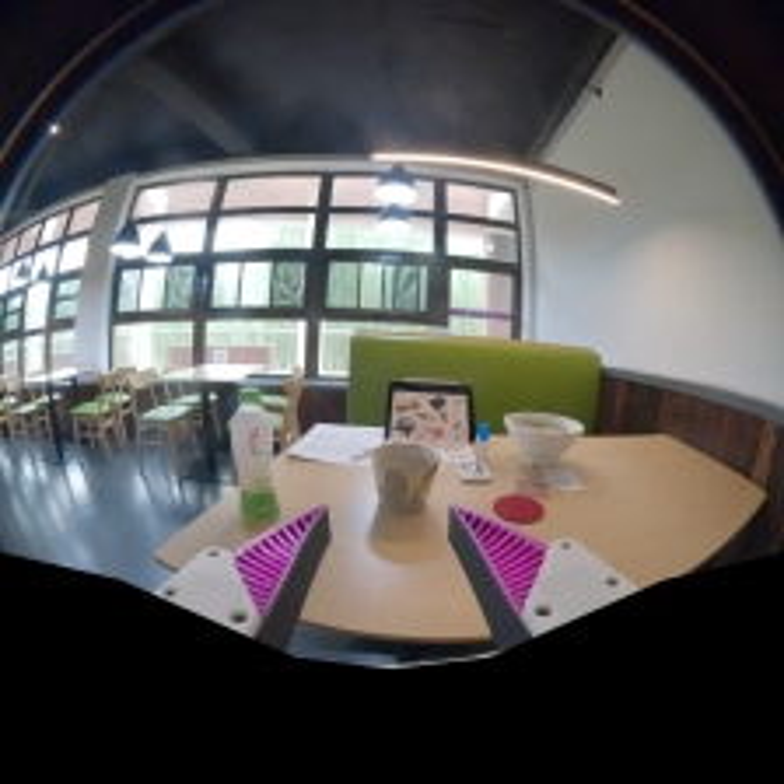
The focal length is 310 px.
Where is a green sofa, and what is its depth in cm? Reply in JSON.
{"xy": [491, 372], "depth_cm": 140.6}
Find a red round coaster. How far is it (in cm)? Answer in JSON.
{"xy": [519, 509], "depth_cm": 44.0}
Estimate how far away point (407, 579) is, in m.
0.292
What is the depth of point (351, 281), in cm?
318.9
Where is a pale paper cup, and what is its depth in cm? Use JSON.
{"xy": [407, 477], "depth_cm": 42.8}
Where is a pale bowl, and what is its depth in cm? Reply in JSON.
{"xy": [544, 439], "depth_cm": 57.9}
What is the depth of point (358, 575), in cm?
29.5
